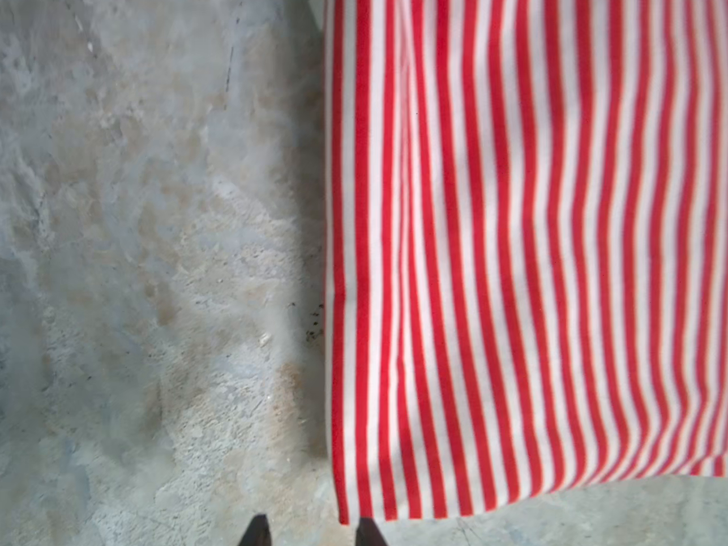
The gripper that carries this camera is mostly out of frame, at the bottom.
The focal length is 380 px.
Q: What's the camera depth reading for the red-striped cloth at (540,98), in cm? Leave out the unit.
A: 15.6
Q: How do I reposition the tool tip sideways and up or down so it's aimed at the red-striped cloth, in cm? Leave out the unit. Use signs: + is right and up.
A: [+9.6, +9.1]
